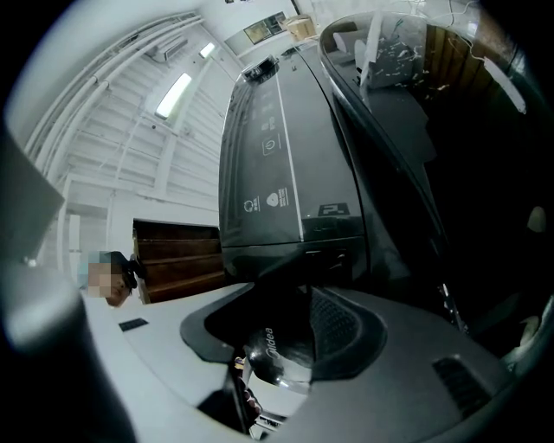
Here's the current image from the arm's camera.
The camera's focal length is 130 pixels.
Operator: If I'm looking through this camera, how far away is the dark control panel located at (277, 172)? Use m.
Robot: around 0.12 m
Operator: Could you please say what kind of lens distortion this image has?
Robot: Strong fisheye distortion
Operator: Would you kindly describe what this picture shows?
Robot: A close, wide-angle view shows a dark panel with pale icons beside a dark glossy surface, with a white slatted wall and a person with a blurred face in the background.
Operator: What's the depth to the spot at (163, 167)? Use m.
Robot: around 1.26 m
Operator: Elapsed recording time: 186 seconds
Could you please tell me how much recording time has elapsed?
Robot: The elapsed recording time is 186 seconds.
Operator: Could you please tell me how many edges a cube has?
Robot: Twelve edges
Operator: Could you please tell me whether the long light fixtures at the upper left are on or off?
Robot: The light fixtures are on.
